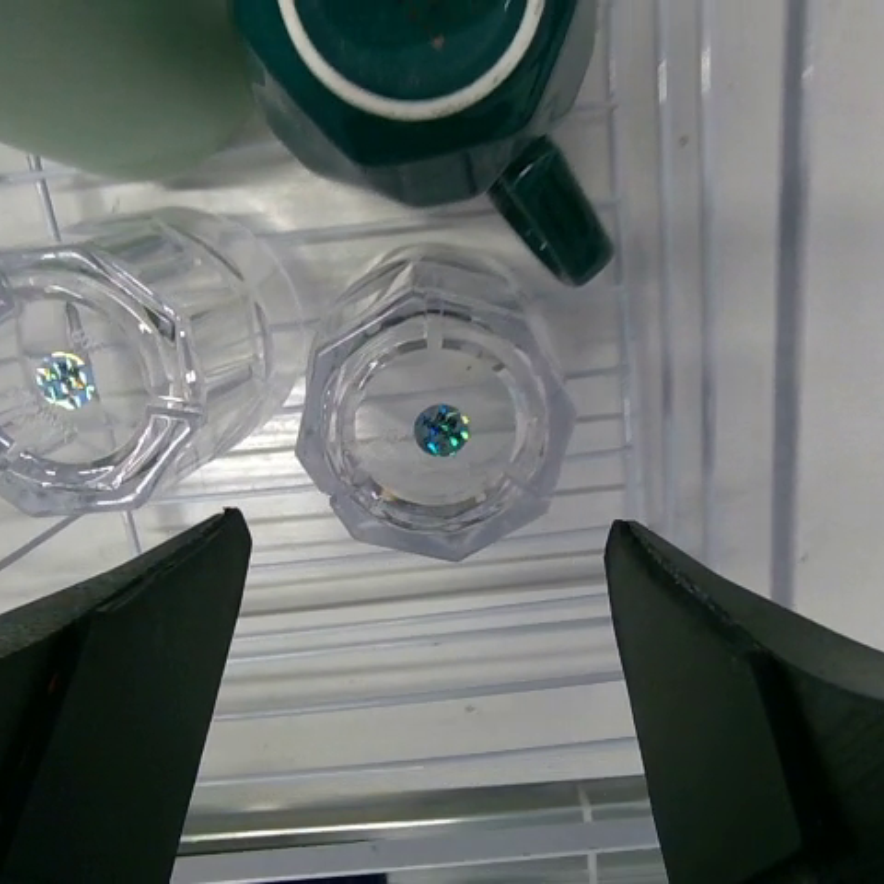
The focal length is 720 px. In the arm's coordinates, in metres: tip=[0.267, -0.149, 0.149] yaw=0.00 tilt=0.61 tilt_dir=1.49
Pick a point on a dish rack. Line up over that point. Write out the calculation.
Dish rack: at (422, 726)
Spot straight below the gripper: (425, 489)
Gap right in the image ≈ -0.002 m
Gap up in the image ≈ -0.157 m
Image right, in the arm's axes = (cos(yaw), sin(yaw)) = (cos(0.00), sin(0.00)) = (1.000, 0.000)
Image up, in the arm's axes = (-sin(yaw), cos(yaw)) = (0.000, 1.000)
Move = gap right × image right + gap up × image up = -0.002 × (1.000, 0.000) + (-0.157) × (0.000, 1.000) = (-0.002, -0.157) m
New position = tip + move = (0.267, -0.149) + (-0.002, -0.157) = (0.265, -0.306) m
Length of the move = √((-0.002)² + (-0.157)²) = 0.157 m
Lined up already (within 0.02 m)? 0.157 ≥ 0.02, so no
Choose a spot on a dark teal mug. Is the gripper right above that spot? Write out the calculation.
Dark teal mug: at (426, 102)
Spot straight below the gripper: (425, 489)
Gap right in the image ≈ 0.000 m
Gap up in the image ≈ 0.082 m
Image right, in the arm's axes = (cos(yaw), sin(yaw)) = (cos(0.00), sin(0.00)) = (1.000, 0.000)
Image up, in the arm's axes = (-sin(yaw), cos(yaw)) = (0.000, 1.000)
Move = gap right × image right + gap up × image up = 0.000 × (1.000, 0.000) + 0.082 × (0.000, 1.000) = (0.000, 0.082) m
New position = tip + move = (0.267, -0.149) + (0.000, 0.082) = (0.267, -0.067) m
Length of the move = √(0.000² + 0.082²) = 0.082 m
Lined up (within 0.02 m)? 0.082 ≥ 0.02, so no
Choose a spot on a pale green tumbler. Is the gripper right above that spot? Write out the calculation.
Pale green tumbler: at (107, 87)
Spot straight below the gripper: (425, 489)
Gap right in the image ≈ -0.071 m
Gap up in the image ≈ 0.091 m
Image right, in the arm's axes = (cos(yaw), sin(yaw)) = (cos(0.00), sin(0.00)) = (1.000, 0.000)
Image up, in the arm's axes = (-sin(yaw), cos(yaw)) = (0.000, 1.000)
Move = gap right × image right + gap up × image up = -0.071 × (1.000, 0.000) + 0.091 × (0.000, 1.000) = (-0.071, 0.091) m
New position = tip + move = (0.267, -0.149) + (-0.071, 0.091) = (0.196, -0.058) m
Length of the move = √((-0.071)² + 0.091²) = 0.115 m
Lined up (within 0.02 m)? 0.115 ≥ 0.02, so no
